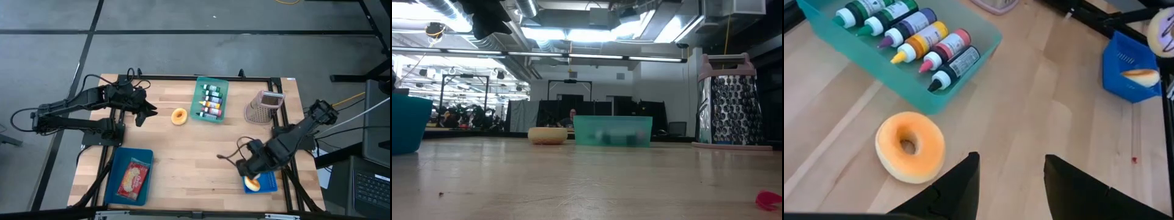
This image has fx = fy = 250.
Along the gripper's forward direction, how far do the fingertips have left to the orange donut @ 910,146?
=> approximately 21.1 cm
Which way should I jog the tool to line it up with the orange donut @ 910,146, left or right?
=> left
